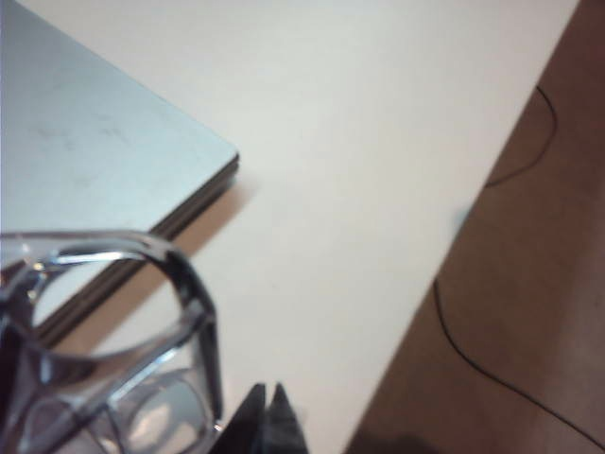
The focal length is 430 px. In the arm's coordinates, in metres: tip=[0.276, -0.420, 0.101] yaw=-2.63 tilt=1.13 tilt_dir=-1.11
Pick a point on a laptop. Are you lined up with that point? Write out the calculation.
Laptop: pixel (99, 155)
Spot straight below the gripper: (261, 450)
Gap right in the picture ≈ -0.076 m
Gap up in the picture ≈ 0.103 m
Picture right, in the arm's axes = (cos(yaw), sin(yaw)) = (cos(-2.63), sin(-2.63)) = (-0.872, -0.490)
Picture up, in the arm's axes = (-sin(yaw), cos(yaw)) = (0.490, -0.872)
Move = gap right × picture right + gap up × picture up = -0.076 × (-0.872, -0.490) + 0.103 × (0.490, -0.872) = (0.117, -0.053) m
Goal = tip + move = (0.276, -0.420) + (0.117, -0.053) = (0.393, -0.473) m
Length of the move = √(0.117² + (-0.053)²) = 0.128 m
Lined up (within 0.02 m)? 0.128 ≥ 0.02, so no
